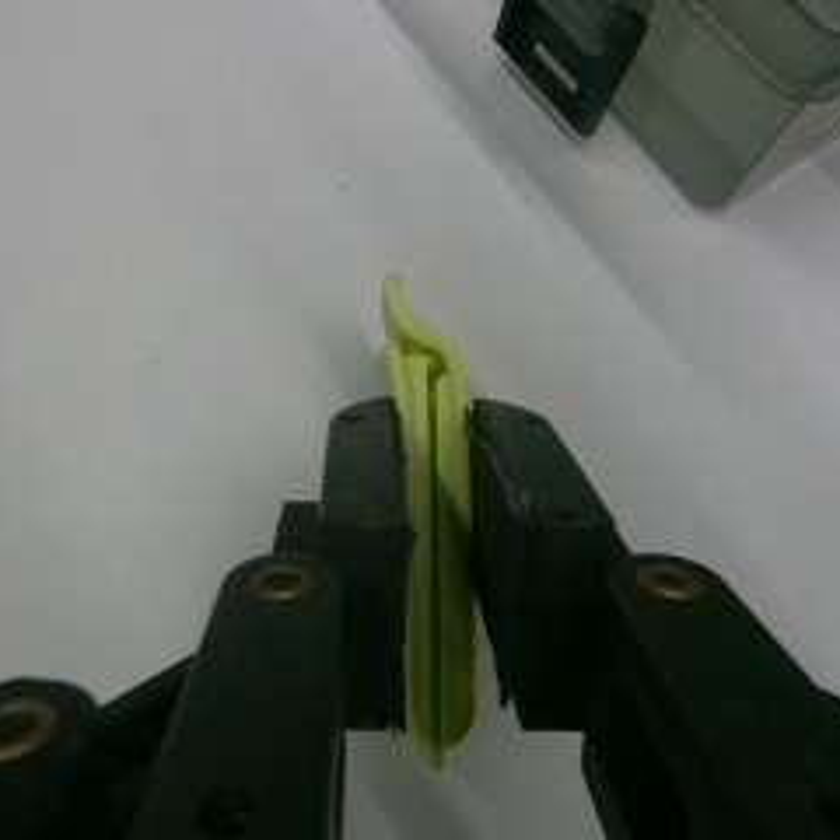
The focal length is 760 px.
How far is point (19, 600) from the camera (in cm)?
11.3
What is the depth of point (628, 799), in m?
0.062
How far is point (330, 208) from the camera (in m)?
0.137
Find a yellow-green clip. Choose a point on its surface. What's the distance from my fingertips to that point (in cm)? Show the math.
Where the fingertips would meet: at (429, 463), depth ~ 11.2 cm
Yellow-green clip: at (432, 526), depth ~ 8.8 cm
Forward = object depth - fingertip depth = 8.8 - 11.2 = -2.4 cm
Right of the fingertips ~ -0.2 cm
Down from the fingertips ~ 0.6 cm
Straight-line distance = sqrt(forward**2 + right**2 + down**2) = sqrt((-2.4)**2 + (-0.2)**2 + 0.6**2) = 2.5 cm
